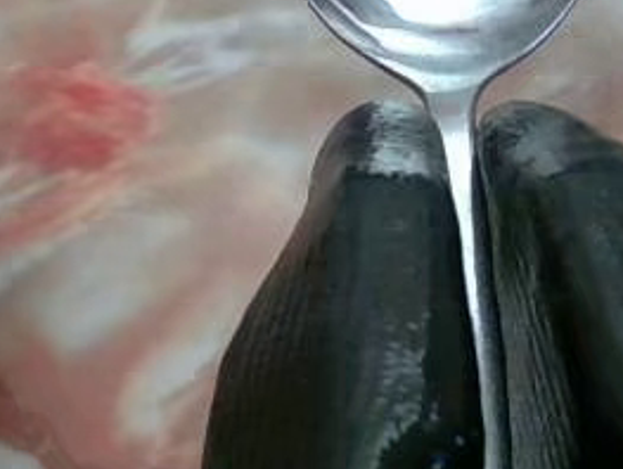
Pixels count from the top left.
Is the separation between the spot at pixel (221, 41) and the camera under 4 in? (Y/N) N
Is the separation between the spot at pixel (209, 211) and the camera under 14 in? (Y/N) Y
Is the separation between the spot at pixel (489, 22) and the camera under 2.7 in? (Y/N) N
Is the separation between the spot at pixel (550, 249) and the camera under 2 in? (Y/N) N
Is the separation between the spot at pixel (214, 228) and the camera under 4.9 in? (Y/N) N
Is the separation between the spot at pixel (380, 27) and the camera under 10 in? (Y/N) Y
